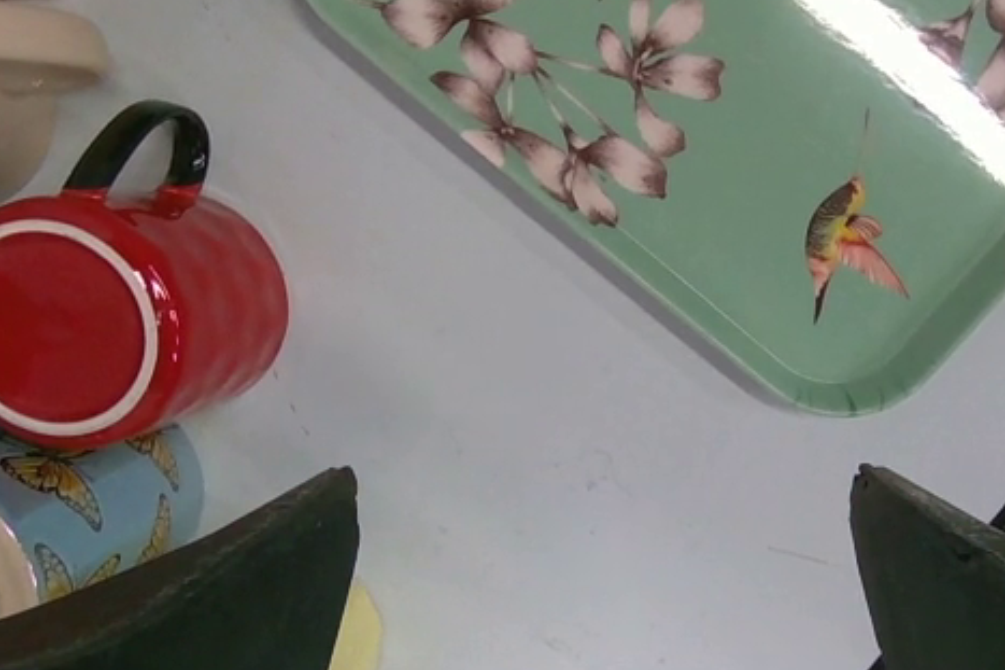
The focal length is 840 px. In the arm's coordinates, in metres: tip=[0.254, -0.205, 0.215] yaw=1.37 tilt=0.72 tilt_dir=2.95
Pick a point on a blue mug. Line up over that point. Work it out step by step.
Blue mug: pixel (26, 524)
Where the gripper would land: (615, 348)
Offset right in the image ≈ -0.182 m
Offset up in the image ≈ -0.041 m
Image right, in the arm's axes = (cos(yaw), sin(yaw)) = (cos(1.37), sin(1.37)) = (0.199, 0.980)
Image up, in the arm's axes = (-sin(yaw), cos(yaw)) = (-0.980, 0.199)
Move = offset right × image right + offset up × image up = -0.182 × (0.199, 0.980) + (-0.041) × (-0.980, 0.199) = (0.004, -0.187) m
Target = tip + move = (0.254, -0.205) + (0.004, -0.187) = (0.258, -0.392) m
Distance to move = √(0.004² + (-0.187)²) = 0.187 m
Already lined up (within 0.02 m)? 0.187 ≥ 0.02, so no
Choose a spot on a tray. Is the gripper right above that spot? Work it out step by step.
Tray: pixel (818, 93)
Where the gripper would land: (615, 348)
Offset right in the image ≈ 0.080 m
Offset up in the image ≈ 0.100 m
Image right, in the arm's axes = (cos(yaw), sin(yaw)) = (cos(1.37), sin(1.37)) = (0.199, 0.980)
Image up, in the arm's axes = (-sin(yaw), cos(yaw)) = (-0.980, 0.199)
Move = offset right × image right + offset up × image up = 0.080 × (0.199, 0.980) + 0.100 × (-0.980, 0.199) = (-0.082, 0.098) m
Target = tip + move = (0.254, -0.205) + (-0.082, 0.098) = (0.172, -0.107) m
Distance to move = √((-0.082)² + 0.098²) = 0.128 m
Lined up (within 0.02 m)? 0.128 ≥ 0.02, so no
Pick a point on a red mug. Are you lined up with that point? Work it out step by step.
Red mug: pixel (97, 315)
Where the gripper would land: (615, 348)
Offset right in the image ≈ -0.163 m
Offset up in the image ≈ 0.022 m
Image right, in the arm's axes = (cos(yaw), sin(yaw)) = (cos(1.37), sin(1.37)) = (0.199, 0.980)
Image up, in the arm's axes = (-sin(yaw), cos(yaw)) = (-0.980, 0.199)
Move = offset right × image right + offset up × image up = -0.163 × (0.199, 0.980) + 0.022 × (-0.980, 0.199) = (-0.054, -0.155) m
Target = tip + move = (0.254, -0.205) + (-0.054, -0.155) = (0.200, -0.360) m
Distance to move = √((-0.054)² + (-0.155)²) = 0.164 m
Lined up (within 0.02 m)? 0.164 ≥ 0.02, so no
